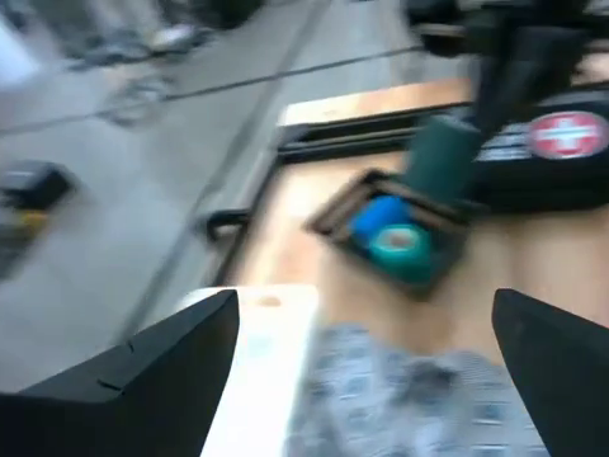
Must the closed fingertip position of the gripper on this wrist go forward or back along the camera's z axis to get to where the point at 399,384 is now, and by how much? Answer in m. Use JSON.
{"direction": "forward", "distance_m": 0.163}

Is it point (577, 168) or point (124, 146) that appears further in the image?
point (124, 146)

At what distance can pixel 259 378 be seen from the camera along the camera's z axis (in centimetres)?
39.3

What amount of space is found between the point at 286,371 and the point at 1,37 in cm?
569.6

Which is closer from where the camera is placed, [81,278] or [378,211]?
[378,211]

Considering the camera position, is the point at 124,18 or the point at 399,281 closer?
the point at 399,281

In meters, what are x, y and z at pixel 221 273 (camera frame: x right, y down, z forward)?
(-0.099, 0.055, 0.503)

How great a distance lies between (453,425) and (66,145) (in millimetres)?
3811

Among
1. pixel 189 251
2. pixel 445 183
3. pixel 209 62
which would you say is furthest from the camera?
pixel 209 62

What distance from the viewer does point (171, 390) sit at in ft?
0.236

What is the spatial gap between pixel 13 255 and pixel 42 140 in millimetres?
1568

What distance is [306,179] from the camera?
59.6 cm

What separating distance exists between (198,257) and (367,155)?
1455mm

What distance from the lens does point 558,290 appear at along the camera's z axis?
35.1 centimetres

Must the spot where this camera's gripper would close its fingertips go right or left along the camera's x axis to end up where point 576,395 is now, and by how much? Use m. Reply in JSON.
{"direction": "right", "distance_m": 0.033}

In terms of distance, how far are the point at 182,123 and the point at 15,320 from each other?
158.3 centimetres

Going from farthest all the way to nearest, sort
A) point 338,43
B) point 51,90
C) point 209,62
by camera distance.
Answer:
point 51,90
point 209,62
point 338,43

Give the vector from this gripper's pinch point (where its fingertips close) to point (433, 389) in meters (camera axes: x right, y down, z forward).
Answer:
(0.065, 0.083, 0.149)

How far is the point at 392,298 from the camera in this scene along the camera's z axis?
0.409 meters

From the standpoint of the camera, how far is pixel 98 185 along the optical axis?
273.7 centimetres

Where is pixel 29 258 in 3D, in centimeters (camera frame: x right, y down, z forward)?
(-154.9, 17.0, 241.4)

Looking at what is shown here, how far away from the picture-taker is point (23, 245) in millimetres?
2525

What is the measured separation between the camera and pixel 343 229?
47.2cm

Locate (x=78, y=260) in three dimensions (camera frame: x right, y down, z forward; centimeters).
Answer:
(-118.0, 17.0, 222.1)

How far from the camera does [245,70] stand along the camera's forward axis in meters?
3.229

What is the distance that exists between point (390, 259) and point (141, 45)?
13.555 feet

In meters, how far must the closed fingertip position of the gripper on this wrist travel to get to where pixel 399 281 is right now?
0.279
